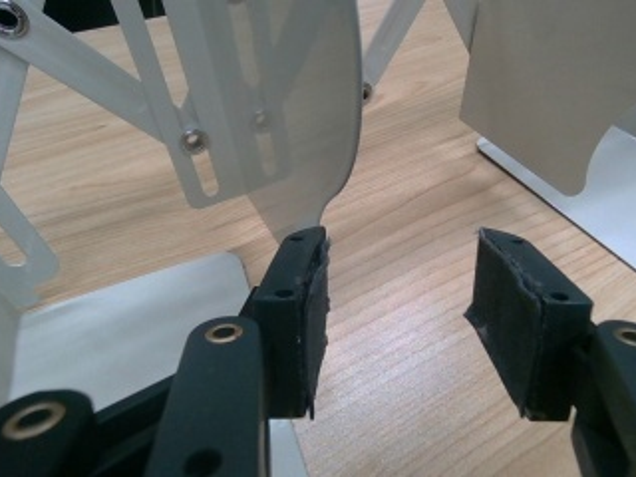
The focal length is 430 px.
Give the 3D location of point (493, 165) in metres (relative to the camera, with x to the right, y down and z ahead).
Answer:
(0.095, -0.039, 0.224)

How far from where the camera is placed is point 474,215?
19.9 cm

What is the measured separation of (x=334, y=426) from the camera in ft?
0.452

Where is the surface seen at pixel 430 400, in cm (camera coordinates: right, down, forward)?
(3.8, 5.4, 14.1)

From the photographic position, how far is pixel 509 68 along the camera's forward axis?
0.619ft

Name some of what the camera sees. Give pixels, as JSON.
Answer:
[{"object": "divider plate", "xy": [311, 110]}]

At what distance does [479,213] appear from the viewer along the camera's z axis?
0.200m

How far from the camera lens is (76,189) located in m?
0.234

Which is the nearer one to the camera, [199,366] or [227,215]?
[199,366]

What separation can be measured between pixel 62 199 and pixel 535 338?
232 millimetres

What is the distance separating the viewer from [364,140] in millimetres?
249

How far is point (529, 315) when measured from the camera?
75 mm

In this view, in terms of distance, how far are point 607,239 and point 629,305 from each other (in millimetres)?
36

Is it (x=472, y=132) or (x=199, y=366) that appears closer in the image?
(x=199, y=366)

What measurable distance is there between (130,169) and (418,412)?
195mm

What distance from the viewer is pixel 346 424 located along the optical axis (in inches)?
5.44

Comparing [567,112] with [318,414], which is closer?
[318,414]

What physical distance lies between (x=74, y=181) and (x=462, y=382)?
21.7cm
